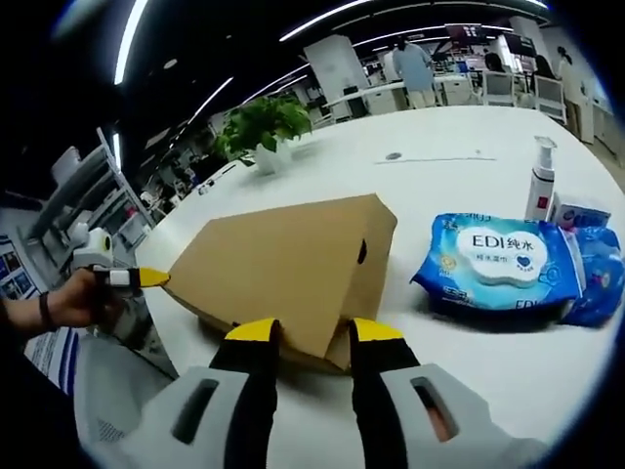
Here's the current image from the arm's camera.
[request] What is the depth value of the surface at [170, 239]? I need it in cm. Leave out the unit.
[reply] 74.8
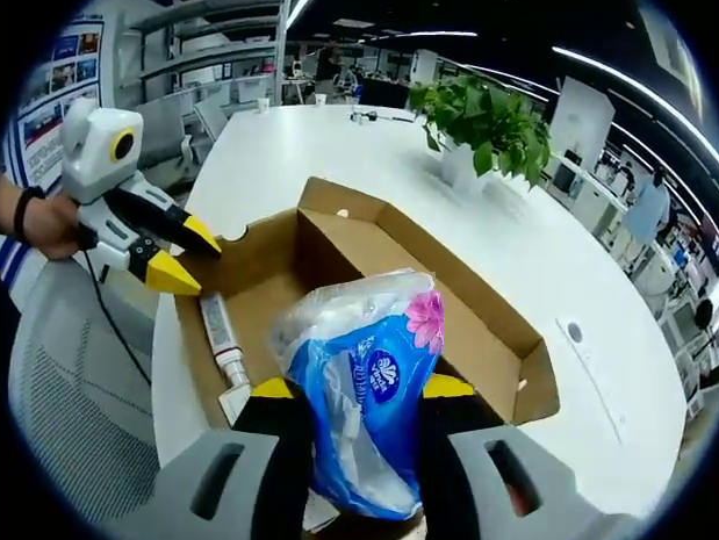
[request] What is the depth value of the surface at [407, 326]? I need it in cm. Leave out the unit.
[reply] 8.8
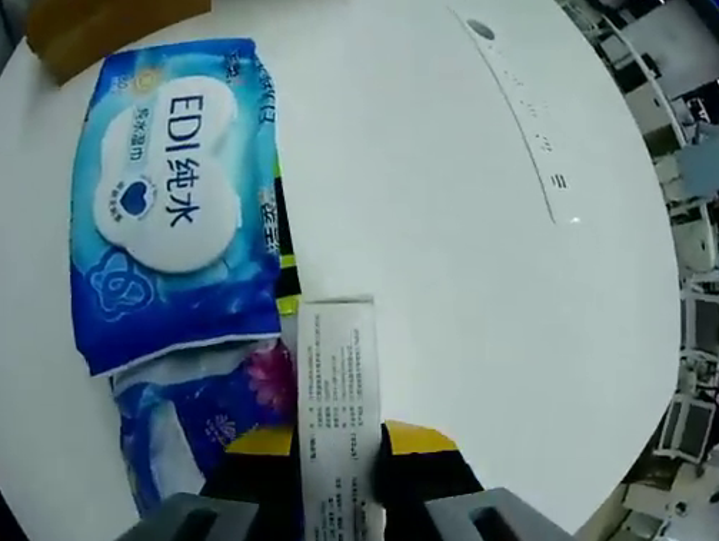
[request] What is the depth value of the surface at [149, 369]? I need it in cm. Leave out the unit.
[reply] 9.4
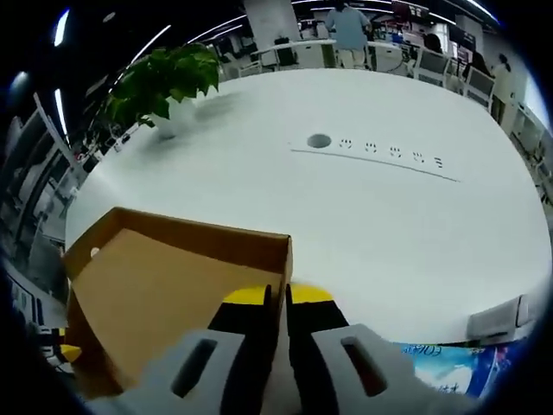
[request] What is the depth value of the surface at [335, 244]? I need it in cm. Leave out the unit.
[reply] 18.2
